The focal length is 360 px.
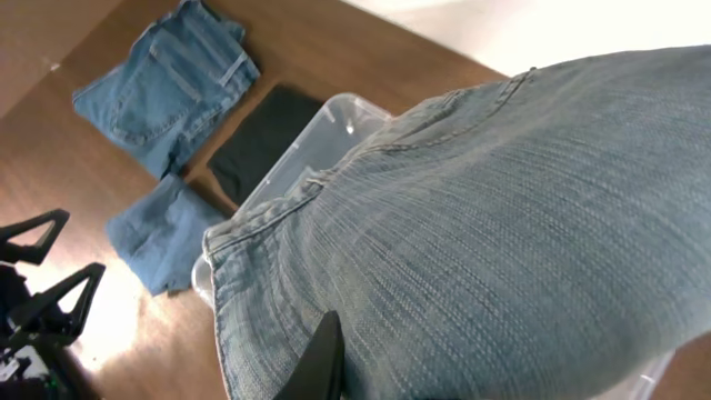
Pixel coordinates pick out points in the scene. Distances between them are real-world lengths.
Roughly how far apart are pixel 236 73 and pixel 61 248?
0.411 m

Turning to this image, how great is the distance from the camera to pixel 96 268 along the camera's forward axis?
36.5 centimetres

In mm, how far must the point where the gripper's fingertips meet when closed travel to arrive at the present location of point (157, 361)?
522

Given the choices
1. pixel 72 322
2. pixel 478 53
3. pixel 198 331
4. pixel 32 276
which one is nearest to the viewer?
pixel 72 322

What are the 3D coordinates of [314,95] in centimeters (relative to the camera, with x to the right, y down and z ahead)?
(-6.2, -17.2, 59.8)

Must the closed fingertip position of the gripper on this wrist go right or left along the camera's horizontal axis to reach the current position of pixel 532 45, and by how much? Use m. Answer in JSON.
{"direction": "right", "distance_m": 0.235}

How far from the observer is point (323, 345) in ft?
0.241

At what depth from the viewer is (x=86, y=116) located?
0.642m

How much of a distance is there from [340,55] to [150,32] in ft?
1.137

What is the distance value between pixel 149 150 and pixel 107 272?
204 mm

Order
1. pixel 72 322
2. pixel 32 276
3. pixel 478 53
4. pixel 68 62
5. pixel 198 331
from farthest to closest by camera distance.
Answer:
pixel 68 62 > pixel 32 276 > pixel 478 53 > pixel 198 331 > pixel 72 322

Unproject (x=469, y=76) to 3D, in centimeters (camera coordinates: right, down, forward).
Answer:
(18.0, -18.9, 55.2)

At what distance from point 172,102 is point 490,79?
1.692 feet

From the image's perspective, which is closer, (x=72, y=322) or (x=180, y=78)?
(x=72, y=322)

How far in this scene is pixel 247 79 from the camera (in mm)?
609

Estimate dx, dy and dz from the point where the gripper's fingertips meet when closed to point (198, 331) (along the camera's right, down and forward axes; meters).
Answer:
(-0.215, 0.151, 0.406)

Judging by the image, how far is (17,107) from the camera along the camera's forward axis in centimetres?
73.2

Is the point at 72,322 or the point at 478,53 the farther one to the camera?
the point at 478,53

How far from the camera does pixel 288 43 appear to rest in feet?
2.132

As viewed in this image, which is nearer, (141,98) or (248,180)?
(248,180)

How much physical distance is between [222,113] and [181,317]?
33.2cm

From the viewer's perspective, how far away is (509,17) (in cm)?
45.5

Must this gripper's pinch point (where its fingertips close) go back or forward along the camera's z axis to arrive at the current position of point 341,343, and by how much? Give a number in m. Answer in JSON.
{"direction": "back", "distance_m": 0.018}

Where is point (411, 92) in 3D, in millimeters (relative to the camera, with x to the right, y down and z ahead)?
(93, -166, 563)

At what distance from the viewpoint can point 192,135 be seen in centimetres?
59.3

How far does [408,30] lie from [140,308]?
1.997ft

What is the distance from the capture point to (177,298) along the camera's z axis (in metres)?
0.523
